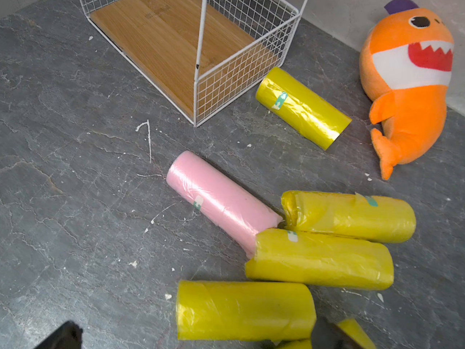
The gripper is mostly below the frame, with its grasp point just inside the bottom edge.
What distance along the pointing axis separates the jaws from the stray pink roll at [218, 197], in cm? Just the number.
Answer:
18
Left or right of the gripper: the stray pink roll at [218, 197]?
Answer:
right
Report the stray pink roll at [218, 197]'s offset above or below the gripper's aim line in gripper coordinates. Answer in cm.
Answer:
4 down
